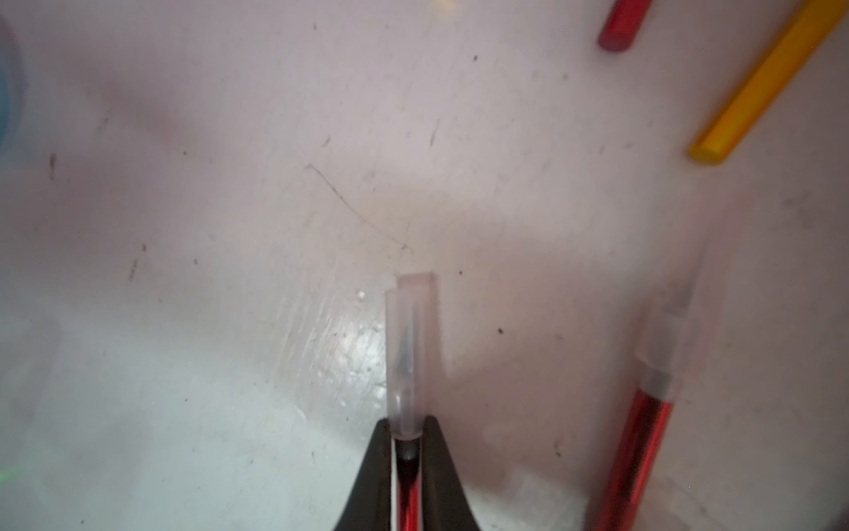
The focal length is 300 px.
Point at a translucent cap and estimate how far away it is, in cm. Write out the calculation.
Position in the image: (411, 299)
Edge pixels: (386, 356), (426, 356)
Apparent size = 426 - 386 = 40 px
Real size: about 1.3 cm
Distance from the camera = focal length * real size / apparent size = 300 * 1.3 / 40 = 9.8 cm
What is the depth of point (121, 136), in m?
0.114
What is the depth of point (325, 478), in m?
0.111
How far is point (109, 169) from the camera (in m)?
0.117
